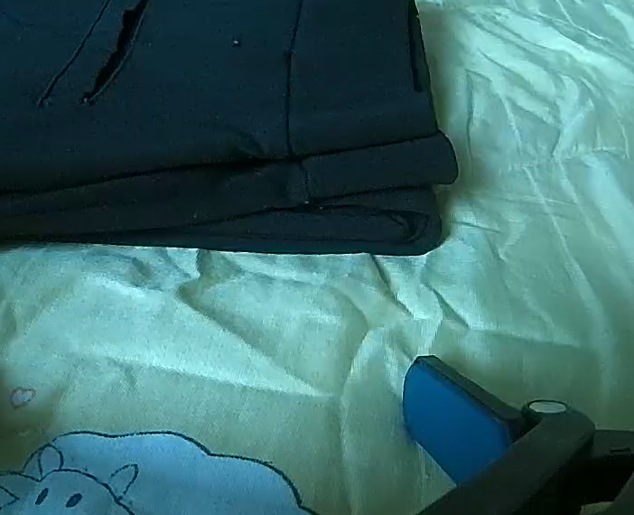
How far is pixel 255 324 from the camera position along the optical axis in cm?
16.2

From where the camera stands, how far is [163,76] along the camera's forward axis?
0.198 m

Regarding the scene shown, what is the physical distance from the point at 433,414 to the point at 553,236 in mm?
91

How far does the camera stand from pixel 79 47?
209 millimetres

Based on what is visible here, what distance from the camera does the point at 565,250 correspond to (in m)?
0.195

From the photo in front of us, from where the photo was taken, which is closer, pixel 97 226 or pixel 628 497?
pixel 628 497

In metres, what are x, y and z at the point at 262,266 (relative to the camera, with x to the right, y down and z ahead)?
(-0.014, 0.002, 0.178)

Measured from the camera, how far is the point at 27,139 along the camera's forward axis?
0.555ft

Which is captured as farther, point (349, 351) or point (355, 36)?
point (355, 36)

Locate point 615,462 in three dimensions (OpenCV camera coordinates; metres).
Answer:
(0.044, 0.030, 0.088)

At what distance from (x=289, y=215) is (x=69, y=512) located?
9.6cm

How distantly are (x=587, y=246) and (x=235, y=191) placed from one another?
4.29 inches

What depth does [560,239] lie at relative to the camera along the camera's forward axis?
19.9cm

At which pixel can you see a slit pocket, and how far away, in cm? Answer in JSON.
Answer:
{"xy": [105, 52], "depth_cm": 20.6}

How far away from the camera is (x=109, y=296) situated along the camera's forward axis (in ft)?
0.537

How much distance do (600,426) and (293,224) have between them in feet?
0.315

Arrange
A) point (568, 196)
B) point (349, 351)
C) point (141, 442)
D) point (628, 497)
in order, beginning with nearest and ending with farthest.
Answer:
point (628, 497) < point (141, 442) < point (349, 351) < point (568, 196)

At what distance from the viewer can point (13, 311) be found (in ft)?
0.513

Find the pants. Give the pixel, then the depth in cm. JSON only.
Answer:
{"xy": [88, 95], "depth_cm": 18.8}
